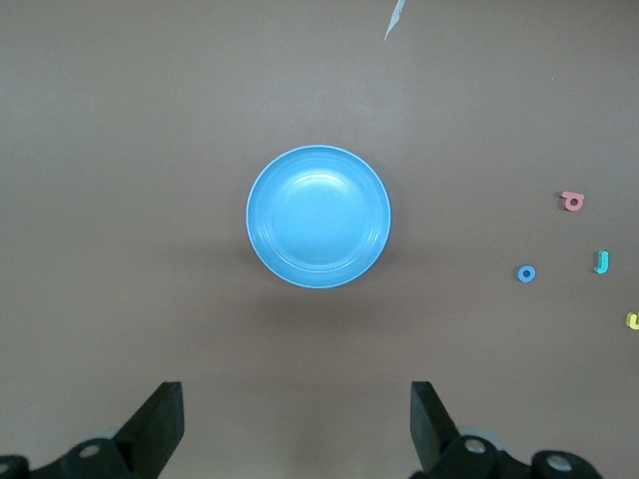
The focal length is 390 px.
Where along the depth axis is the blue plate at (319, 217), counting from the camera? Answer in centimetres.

Close to 54.5 centimetres.

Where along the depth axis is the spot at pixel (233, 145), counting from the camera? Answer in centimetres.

Close to 53.6 centimetres.

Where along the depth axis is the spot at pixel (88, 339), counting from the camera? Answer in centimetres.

Close to 59.0 centimetres.

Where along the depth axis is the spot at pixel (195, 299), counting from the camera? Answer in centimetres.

Close to 57.7 centimetres.

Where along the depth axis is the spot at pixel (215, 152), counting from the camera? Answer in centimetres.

Close to 53.8 centimetres.

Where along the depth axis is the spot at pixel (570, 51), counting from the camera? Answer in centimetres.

Close to 51.1 centimetres.

